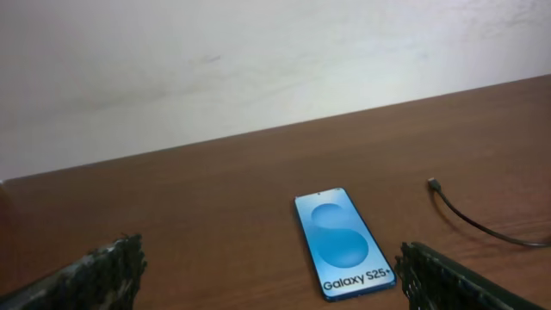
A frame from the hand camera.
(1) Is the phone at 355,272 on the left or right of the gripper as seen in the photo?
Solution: right
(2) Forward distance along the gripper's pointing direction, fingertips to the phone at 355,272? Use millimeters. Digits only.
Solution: 131
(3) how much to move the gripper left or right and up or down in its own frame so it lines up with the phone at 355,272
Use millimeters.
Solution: right by 81; down by 159
